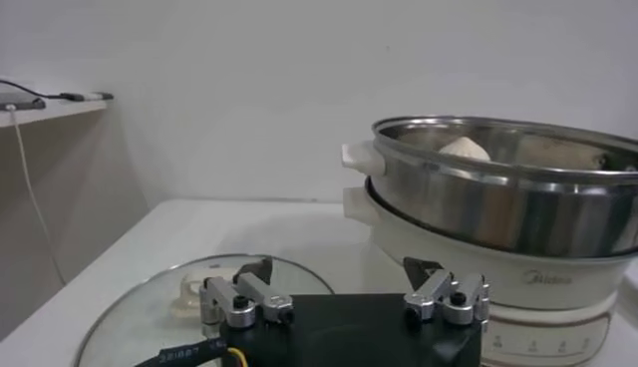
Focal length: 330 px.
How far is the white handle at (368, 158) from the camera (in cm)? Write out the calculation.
Physical span: about 4.4 cm
Opposite edges: (342, 158), (383, 158)
Apparent span = 383 - 342 = 41 px
Depth = focal length * physical span / apparent span = 330 * 4.4 / 41 = 35.4 cm
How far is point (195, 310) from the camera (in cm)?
37.8
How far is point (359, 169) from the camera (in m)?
0.35
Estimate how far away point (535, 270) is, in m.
0.27
